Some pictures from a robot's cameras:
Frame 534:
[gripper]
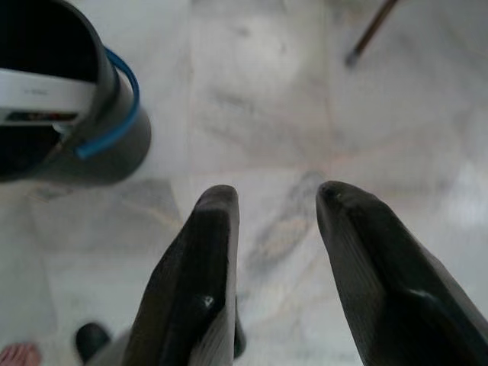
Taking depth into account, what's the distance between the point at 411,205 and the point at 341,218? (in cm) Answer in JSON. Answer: {"answer_cm": 68.6}
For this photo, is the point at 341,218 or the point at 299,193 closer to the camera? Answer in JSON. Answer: {"answer": "point at 341,218"}
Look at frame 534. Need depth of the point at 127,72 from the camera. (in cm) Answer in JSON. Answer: {"answer_cm": 50.8}
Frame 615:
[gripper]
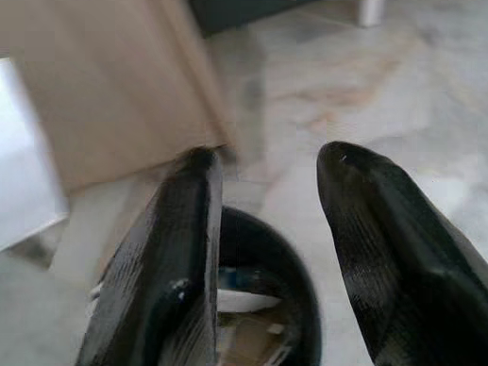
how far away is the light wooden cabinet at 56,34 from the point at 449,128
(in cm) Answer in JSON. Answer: {"answer_cm": 76.1}
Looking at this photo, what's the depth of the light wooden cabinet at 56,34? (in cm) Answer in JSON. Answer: {"answer_cm": 44.2}
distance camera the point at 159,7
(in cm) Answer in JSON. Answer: {"answer_cm": 44.3}
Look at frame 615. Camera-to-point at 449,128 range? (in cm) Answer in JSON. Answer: {"answer_cm": 81.5}
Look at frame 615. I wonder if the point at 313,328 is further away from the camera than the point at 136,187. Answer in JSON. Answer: {"answer": false}
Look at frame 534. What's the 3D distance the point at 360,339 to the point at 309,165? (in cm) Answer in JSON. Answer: {"answer_cm": 61.9}
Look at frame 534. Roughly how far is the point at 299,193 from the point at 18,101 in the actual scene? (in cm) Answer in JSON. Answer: {"answer_cm": 52.8}
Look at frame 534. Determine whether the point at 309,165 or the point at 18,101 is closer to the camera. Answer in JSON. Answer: {"answer": "point at 18,101"}
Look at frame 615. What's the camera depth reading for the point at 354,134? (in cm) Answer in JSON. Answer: {"answer_cm": 83.5}
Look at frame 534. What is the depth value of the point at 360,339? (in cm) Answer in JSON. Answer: {"answer_cm": 7.3}
